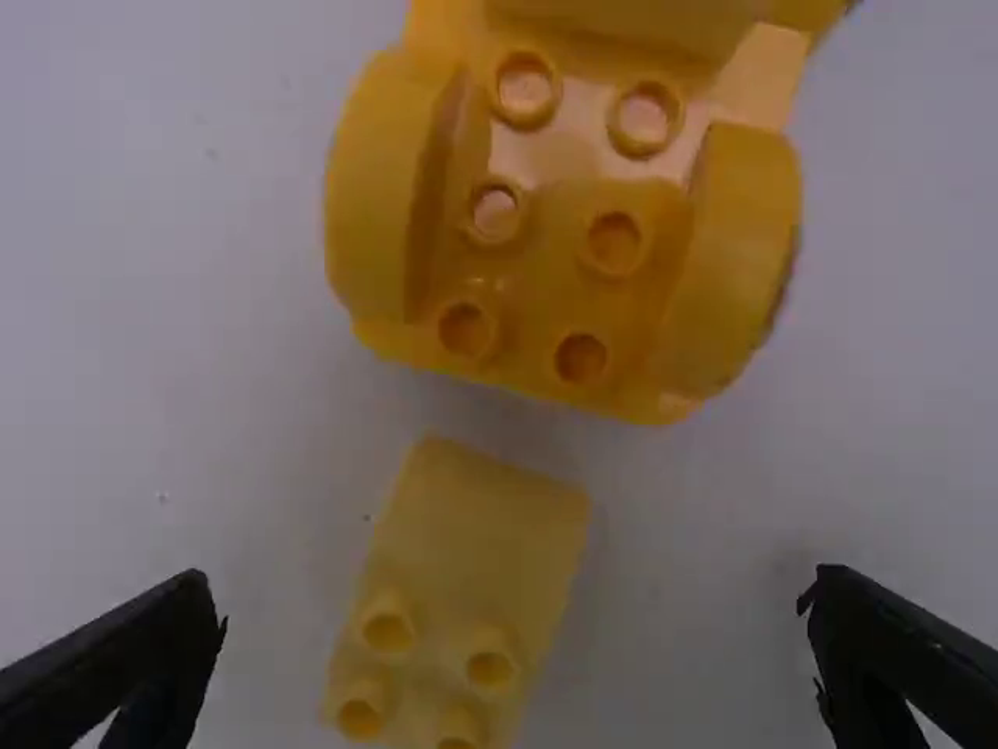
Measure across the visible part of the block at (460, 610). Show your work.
Physical span ≈ 3.4 cm
Opposite edges: (360, 577), (552, 641)
Apparent span = √((552 - 360)² + (641 - 577)²) = 202 px
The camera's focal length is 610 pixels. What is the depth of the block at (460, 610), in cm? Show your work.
Distance from the camera = focal length · physical span / apparent span = 610 · 3.4 / 202 = 10.3 cm
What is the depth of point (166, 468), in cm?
11.5
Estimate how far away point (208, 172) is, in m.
0.104
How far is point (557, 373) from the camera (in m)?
0.083
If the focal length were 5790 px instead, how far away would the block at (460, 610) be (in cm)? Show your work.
Distance from the camera = focal length · physical span / apparent span = 5790 · 3.4 / 202 = 97.5 cm
